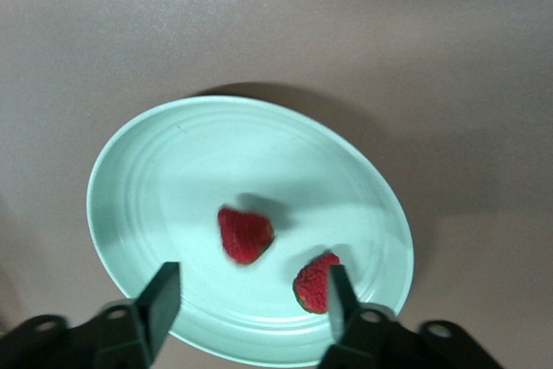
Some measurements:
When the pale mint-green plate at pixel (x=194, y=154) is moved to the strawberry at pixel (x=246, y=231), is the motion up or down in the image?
down

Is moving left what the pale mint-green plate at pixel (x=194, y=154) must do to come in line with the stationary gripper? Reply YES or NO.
NO

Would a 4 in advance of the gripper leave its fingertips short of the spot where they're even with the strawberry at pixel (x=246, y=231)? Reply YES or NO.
NO

